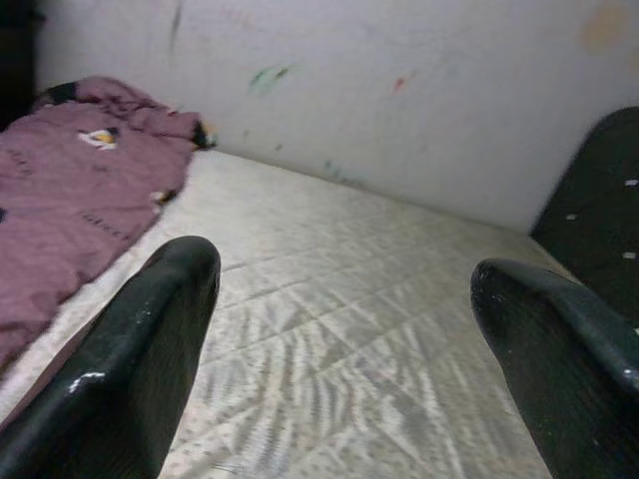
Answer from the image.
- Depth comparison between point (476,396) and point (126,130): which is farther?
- point (126,130)
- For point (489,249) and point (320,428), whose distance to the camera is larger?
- point (489,249)
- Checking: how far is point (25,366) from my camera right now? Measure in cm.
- 49.6 centimeters
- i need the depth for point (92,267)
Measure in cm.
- 67.1 centimeters
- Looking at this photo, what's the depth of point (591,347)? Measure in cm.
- 6.2 centimeters
